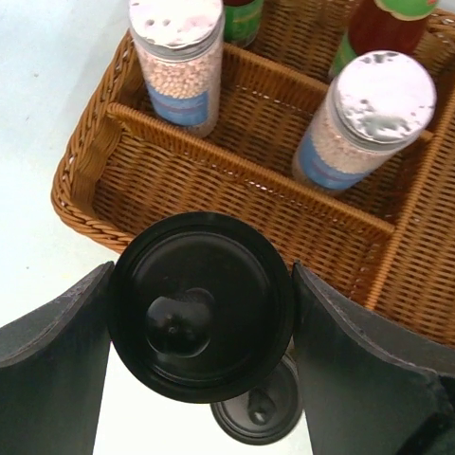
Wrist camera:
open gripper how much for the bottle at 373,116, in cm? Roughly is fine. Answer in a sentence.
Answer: Side to side, the width of the bottle at 373,116 is about 5 centimetres.
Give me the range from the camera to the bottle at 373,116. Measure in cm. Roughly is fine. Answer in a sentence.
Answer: The bottle at 373,116 lies at roughly 23 centimetres from the camera.
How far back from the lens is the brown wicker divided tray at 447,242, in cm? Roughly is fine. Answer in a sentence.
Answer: Seen from the camera, the brown wicker divided tray at 447,242 lies at a depth of 36 centimetres.
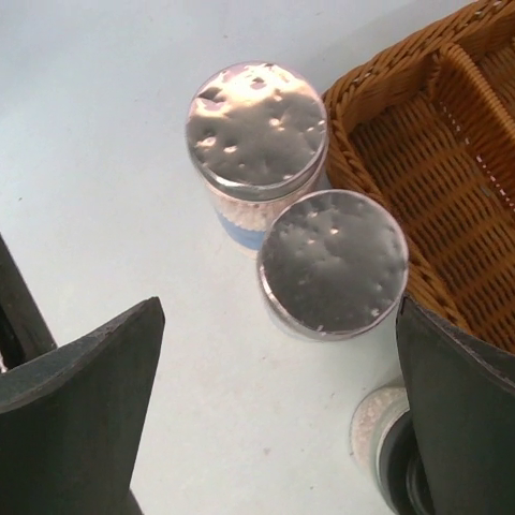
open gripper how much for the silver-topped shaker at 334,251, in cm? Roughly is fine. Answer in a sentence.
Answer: Side to side, the width of the silver-topped shaker at 334,251 is about 6 centimetres.
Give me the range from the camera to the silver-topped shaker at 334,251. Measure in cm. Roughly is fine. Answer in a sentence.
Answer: The silver-topped shaker at 334,251 lies at roughly 18 centimetres from the camera.
